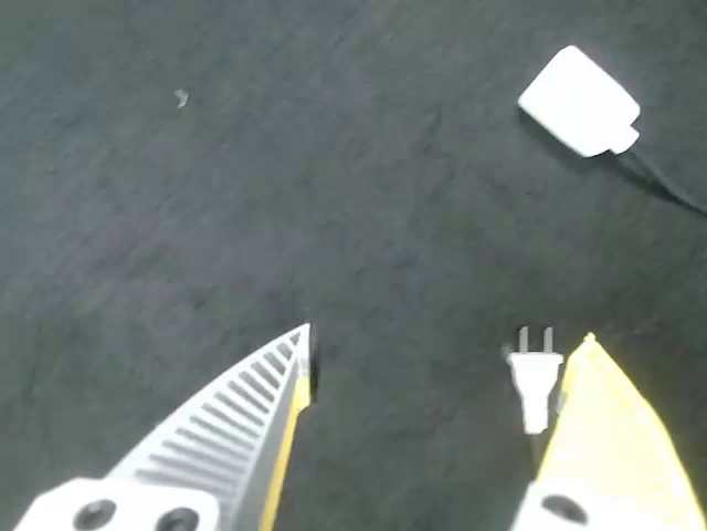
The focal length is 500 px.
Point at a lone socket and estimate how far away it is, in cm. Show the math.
Pixel: (579, 102)
Opposite edges: (541, 71), (630, 147)
Size in the image = √((630 − 541)² + (147 − 71)²) = 117 px
Actual size ≈ 5.9 cm
Distance = focal length × actual size ÷ size in the image = 500 × 5.9 ÷ 117 = 25.2 cm
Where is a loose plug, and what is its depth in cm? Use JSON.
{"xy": [535, 376], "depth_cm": 26.3}
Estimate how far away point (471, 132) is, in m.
0.264
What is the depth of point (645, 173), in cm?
26.3
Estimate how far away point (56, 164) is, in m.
0.268
